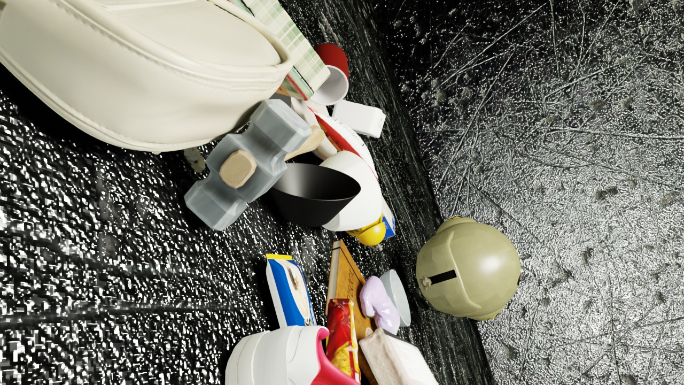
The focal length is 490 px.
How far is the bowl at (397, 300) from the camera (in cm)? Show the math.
Opposite edges: (386, 271), (409, 325)
Actual size ≈ 10.9 cm
Size in pixels = sqrt((409 - 386)^2 + (325 - 271)^2) = 59 px
Distance from the camera = focal length * actual size / size in pixels = 490 * 10.9 / 59 = 90.5 cm
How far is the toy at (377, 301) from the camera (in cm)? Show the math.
Opposite edges: (366, 279), (396, 334)
Actual size ≈ 9.7 cm
Size in pixels = sqrt((396 - 366)^2 + (334 - 279)^2) = 63 px
Distance from the camera = focal length * actual size / size in pixels = 490 * 9.7 / 63 = 75.4 cm
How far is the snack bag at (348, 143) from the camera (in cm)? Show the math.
Opposite edges: (310, 108), (378, 178)
Actual size ≈ 15.2 cm
Size in pixels = sqrt((378 - 310)^2 + (178 - 108)^2) = 98 px
Distance from the camera = focal length * actual size / size in pixels = 490 * 15.2 / 98 = 76.0 cm
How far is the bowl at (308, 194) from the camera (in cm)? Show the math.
Opposite edges: (268, 191), (360, 191)
Actual size ≈ 11.4 cm
Size in pixels = 360 - 268 = 92 px
Distance from the camera = focal length * actual size / size in pixels = 490 * 11.4 / 92 = 60.7 cm
